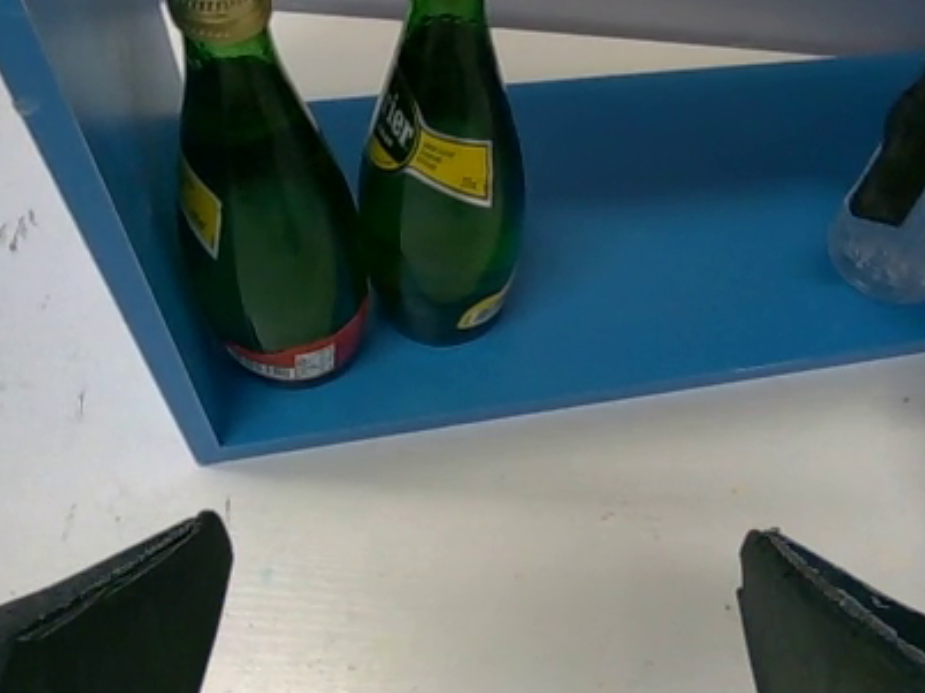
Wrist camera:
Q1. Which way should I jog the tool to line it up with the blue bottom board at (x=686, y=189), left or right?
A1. right

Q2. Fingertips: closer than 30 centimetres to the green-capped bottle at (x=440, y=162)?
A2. yes

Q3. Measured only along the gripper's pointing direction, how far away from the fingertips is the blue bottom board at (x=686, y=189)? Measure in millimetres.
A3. 329

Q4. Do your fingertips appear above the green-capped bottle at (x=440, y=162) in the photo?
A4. no

